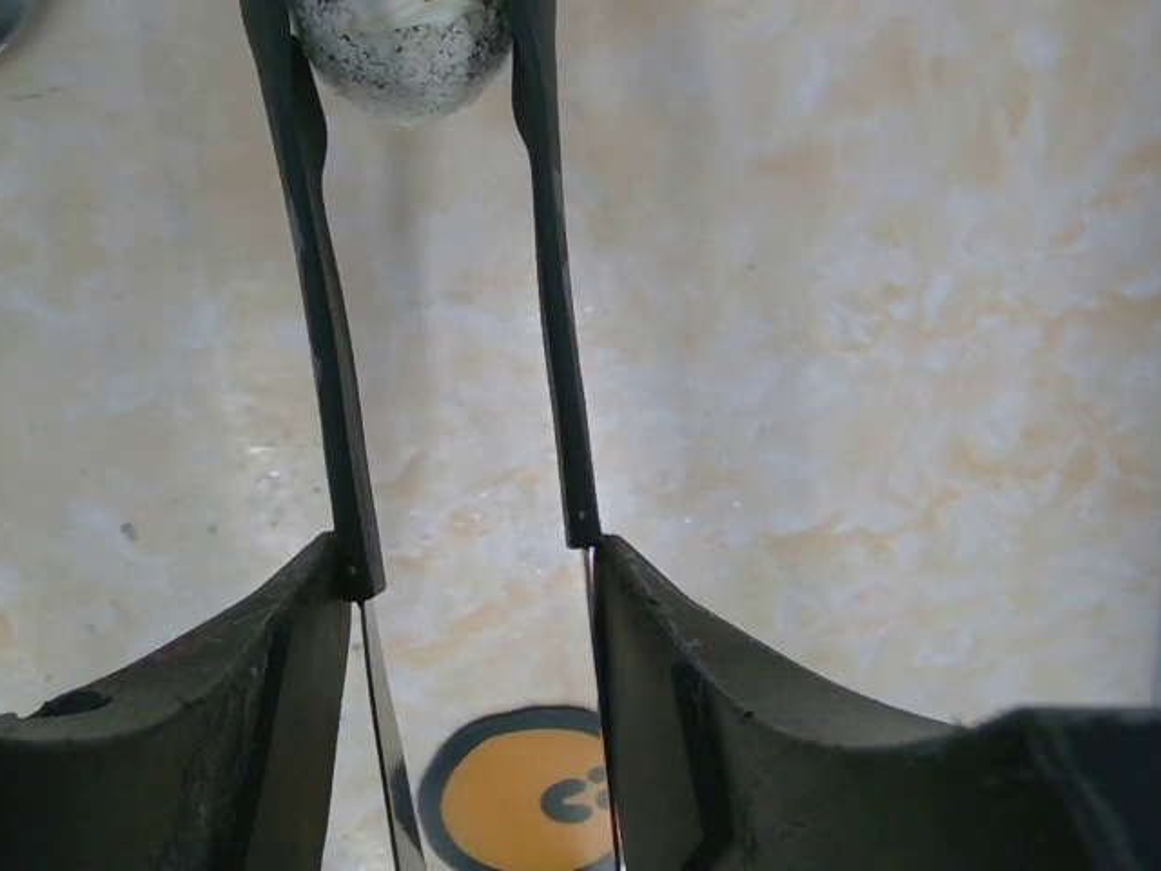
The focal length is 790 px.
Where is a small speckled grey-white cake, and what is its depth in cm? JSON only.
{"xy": [409, 55], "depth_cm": 13.6}
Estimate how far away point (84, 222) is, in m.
0.223
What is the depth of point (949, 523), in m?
0.289
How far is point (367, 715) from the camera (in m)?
0.278
